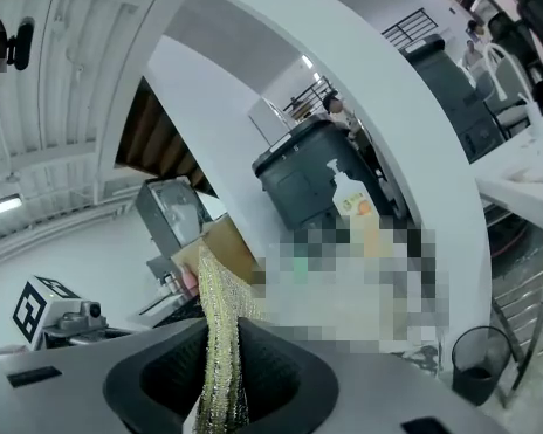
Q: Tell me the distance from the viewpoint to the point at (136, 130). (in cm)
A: ~163.9 cm
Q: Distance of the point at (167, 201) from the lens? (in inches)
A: ~65.4 in
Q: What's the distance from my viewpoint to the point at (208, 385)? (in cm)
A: ~7.5 cm
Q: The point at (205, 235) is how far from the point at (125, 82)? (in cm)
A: ~157.4 cm
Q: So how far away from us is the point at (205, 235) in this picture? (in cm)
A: ~96.5 cm
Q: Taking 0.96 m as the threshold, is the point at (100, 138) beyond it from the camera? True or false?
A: true
